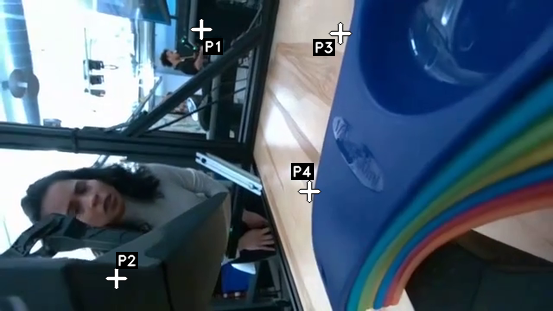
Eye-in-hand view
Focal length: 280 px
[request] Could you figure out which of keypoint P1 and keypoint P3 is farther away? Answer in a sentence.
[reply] Comparing keypoint P3 and keypoint P1, the more distant object is keypoint P1.
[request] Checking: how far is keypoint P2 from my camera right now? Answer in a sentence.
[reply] Keypoint P2 lies at roughly 47mm from the camera.
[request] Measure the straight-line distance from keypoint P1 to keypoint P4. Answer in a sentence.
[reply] The real-world distance between keypoint P1 and keypoint P4 is approximately 759mm.
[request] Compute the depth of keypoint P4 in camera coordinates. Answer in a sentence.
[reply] Keypoint P4 has a depth from the camera of 220mm.
